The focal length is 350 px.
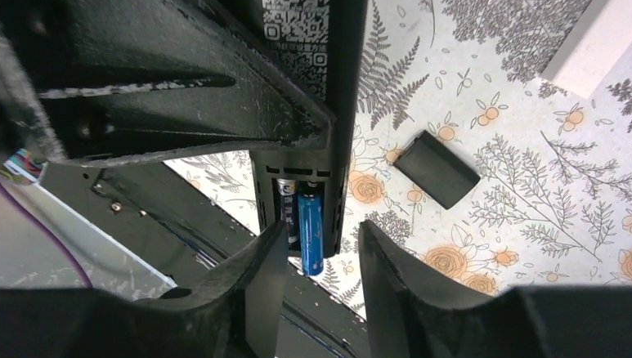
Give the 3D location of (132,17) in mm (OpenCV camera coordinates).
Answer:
(-48, -42, 93)

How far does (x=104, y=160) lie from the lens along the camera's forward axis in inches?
4.26

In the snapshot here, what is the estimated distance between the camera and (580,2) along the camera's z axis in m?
0.234

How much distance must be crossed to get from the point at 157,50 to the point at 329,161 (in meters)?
0.067

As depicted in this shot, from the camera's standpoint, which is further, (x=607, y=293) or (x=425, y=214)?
(x=425, y=214)

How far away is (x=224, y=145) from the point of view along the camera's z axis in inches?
4.53

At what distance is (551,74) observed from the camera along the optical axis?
0.787ft

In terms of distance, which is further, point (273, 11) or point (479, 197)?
point (479, 197)

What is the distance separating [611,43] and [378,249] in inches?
9.11

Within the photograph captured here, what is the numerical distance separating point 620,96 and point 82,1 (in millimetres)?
325

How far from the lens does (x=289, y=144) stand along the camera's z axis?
11.7cm

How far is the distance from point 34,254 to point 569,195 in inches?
22.59

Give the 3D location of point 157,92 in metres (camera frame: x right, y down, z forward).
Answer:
(-0.047, -0.026, 0.107)

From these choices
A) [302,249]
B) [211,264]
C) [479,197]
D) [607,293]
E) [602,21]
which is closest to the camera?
[607,293]

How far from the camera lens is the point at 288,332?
1.312ft

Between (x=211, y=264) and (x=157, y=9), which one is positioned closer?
(x=157, y=9)

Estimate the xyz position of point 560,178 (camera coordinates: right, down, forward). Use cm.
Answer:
(20.0, 0.0, 28.2)

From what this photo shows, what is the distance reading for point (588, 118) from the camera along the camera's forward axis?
0.856 ft

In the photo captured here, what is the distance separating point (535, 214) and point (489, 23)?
0.163 metres

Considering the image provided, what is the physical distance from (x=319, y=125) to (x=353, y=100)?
0.016 meters

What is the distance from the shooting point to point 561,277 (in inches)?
12.44

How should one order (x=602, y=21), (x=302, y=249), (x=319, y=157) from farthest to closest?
(x=602, y=21) → (x=302, y=249) → (x=319, y=157)

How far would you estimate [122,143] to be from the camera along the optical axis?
112 millimetres
